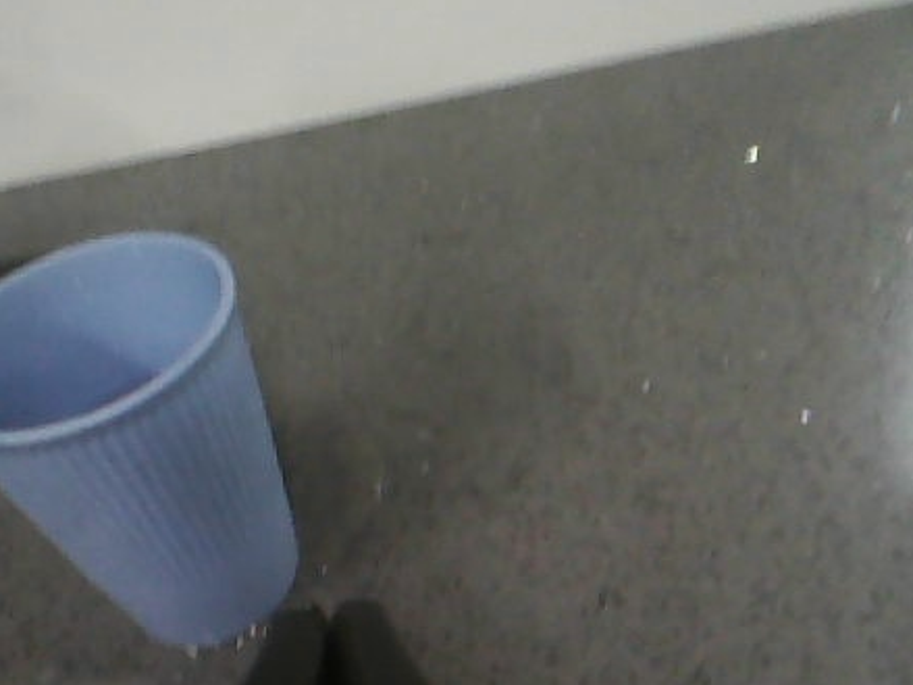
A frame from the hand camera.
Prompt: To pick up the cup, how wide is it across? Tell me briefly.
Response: The width of the cup is 7.3 cm.

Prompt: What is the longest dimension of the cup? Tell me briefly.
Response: The span of the cup along its longest direction is 11.5 cm.

